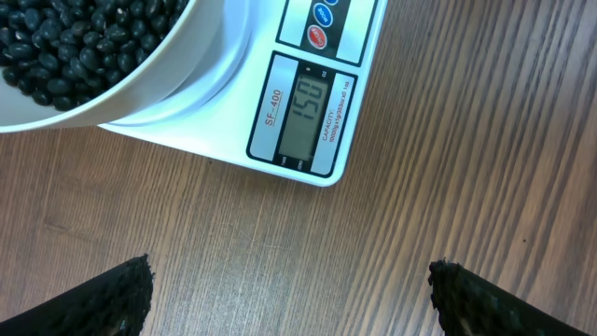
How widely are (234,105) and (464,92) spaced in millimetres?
153

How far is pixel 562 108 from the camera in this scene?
0.20 meters

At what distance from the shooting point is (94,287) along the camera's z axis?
0.07 meters

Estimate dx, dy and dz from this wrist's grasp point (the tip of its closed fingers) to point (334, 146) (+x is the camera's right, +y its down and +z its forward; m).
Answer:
(0.023, -0.048, 0.095)

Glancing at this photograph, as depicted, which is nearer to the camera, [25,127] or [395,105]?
[25,127]

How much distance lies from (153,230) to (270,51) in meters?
0.14

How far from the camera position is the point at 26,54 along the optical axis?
0.501ft

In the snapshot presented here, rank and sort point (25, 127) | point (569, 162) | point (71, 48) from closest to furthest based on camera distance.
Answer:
1. point (25, 127)
2. point (71, 48)
3. point (569, 162)

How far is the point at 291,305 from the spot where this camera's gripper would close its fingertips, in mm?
127

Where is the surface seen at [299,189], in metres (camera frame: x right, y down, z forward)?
(0.000, 0.013, 0.206)

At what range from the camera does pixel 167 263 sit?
208 mm

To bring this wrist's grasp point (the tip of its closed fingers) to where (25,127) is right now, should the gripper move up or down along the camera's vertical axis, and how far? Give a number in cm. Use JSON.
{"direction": "up", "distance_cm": 4.8}

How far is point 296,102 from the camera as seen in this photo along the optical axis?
0.19 meters

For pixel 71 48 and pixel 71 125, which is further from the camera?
pixel 71 48

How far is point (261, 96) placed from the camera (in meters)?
0.18

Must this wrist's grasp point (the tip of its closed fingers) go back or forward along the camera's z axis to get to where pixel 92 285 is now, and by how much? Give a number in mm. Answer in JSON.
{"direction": "back", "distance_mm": 23}

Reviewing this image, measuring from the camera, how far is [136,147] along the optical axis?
0.684ft

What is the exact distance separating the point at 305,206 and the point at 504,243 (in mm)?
138

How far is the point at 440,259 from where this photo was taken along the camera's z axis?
0.20 meters

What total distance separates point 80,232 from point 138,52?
0.14 m

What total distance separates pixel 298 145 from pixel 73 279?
0.18 metres

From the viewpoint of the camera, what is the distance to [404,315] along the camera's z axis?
0.21 metres

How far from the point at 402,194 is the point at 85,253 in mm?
224

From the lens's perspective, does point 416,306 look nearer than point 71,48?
No

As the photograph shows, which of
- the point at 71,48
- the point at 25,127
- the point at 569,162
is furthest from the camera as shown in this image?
the point at 569,162

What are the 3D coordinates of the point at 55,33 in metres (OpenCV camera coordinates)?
(-0.124, -0.069, 0.152)

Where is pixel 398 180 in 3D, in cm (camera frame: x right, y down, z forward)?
(6.7, 0.8, 20.5)
